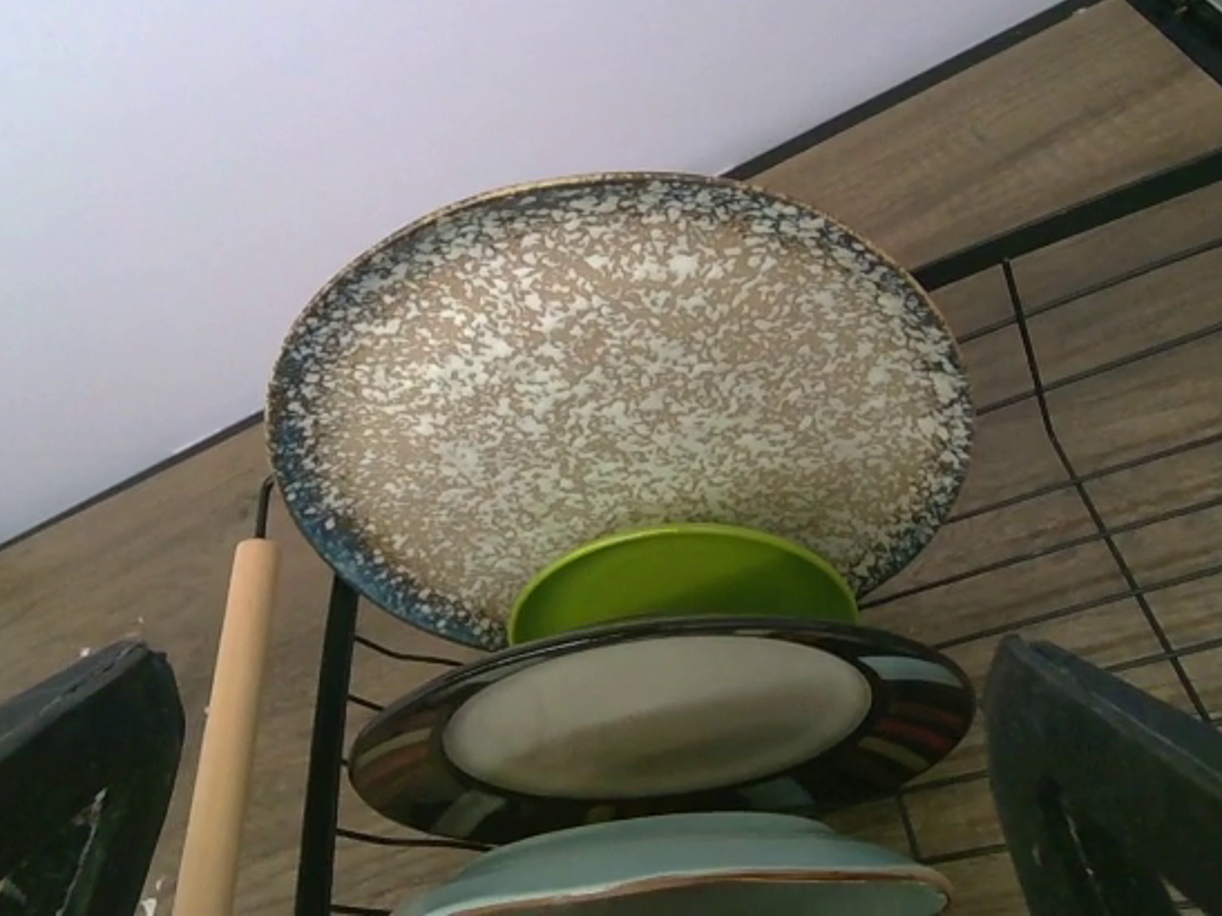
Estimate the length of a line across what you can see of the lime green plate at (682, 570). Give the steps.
True size ~ 12.3 cm
Opposite edges: (525, 587), (833, 568)
Size in the image = sqrt((833 - 525)**2 + (587 - 568)**2) = 309 px
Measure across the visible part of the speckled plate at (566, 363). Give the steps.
True size ~ 25.4 cm
Opposite edges: (271, 451), (954, 350)
Size in the image = sqrt((954 - 271)**2 + (451 - 350)**2) = 690 px
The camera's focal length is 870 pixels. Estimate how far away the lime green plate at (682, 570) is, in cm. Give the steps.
Distance = focal length * true size / size in the image = 870 * 12.3 / 309 = 34.6 cm
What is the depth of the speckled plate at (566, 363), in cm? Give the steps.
Distance = focal length * true size / size in the image = 870 * 25.4 / 690 = 32.0 cm
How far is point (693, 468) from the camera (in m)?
0.362
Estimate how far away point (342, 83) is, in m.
0.582
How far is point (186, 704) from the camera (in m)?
0.626
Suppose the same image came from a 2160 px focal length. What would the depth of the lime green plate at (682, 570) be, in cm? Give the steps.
Distance = focal length * true size / size in the image = 2160 * 12.3 / 309 = 86.0 cm
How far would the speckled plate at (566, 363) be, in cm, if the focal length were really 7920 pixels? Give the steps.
Distance = focal length * true size / size in the image = 7920 * 25.4 / 690 = 291.5 cm
